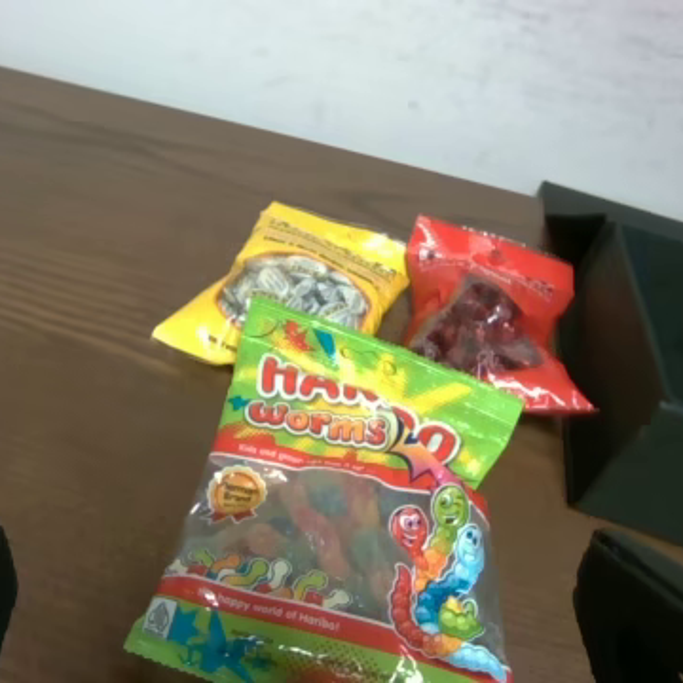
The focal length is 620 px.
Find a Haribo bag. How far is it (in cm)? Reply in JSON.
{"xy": [331, 579], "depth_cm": 23.5}
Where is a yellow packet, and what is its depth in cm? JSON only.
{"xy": [317, 264], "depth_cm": 37.1}
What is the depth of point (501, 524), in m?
0.294
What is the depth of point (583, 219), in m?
0.554
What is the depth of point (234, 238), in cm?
44.4
